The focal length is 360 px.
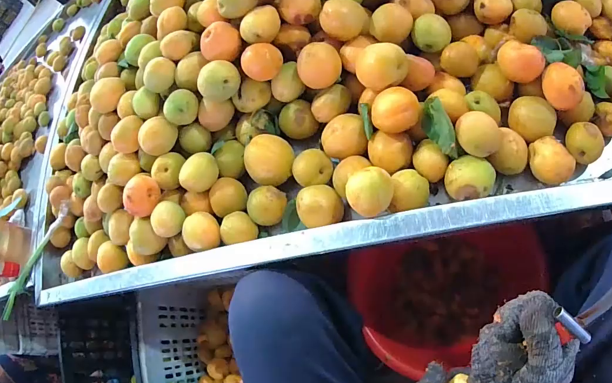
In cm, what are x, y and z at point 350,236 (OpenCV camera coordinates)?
(4.2, 4.2, 33.9)

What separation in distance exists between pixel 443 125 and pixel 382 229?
117 mm

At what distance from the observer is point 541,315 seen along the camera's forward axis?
19.5 cm

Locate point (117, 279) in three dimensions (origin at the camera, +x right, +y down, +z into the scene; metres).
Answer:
(-0.273, 0.107, 0.454)

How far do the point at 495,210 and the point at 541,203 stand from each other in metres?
0.047

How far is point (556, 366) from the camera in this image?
0.604 ft

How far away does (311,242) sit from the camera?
349 millimetres

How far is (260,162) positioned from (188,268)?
144 millimetres

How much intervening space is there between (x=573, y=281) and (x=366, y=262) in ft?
1.058

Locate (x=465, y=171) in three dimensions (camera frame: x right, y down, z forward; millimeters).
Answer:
(153, -23, 329)

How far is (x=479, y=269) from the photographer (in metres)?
0.679

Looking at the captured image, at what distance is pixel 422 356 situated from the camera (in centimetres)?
52.5

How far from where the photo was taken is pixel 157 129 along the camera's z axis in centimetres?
41.8

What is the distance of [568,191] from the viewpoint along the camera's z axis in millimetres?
283

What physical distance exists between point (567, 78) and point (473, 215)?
7.19 inches

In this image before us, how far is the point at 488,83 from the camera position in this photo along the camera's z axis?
1.183ft

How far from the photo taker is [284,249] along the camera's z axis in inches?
14.02
